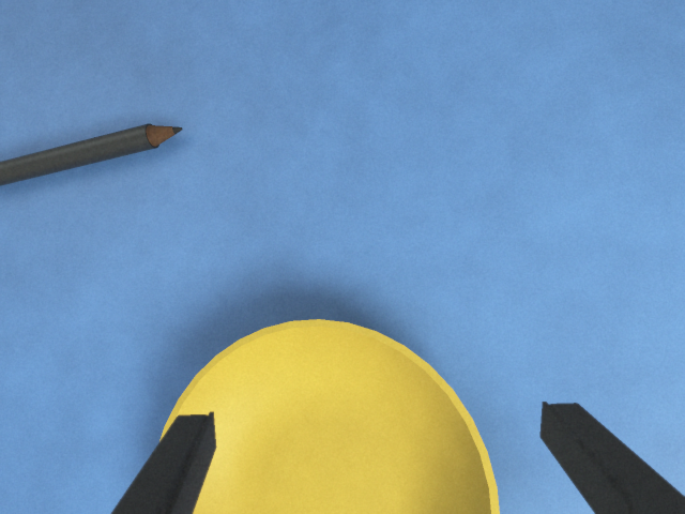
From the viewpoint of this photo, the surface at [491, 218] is 244mm away.
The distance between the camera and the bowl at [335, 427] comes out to 239mm.
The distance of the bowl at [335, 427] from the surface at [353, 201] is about 108mm.
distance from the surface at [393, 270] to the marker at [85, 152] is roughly 186mm
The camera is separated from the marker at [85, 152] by 296mm.
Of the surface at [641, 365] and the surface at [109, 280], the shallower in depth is the surface at [641, 365].
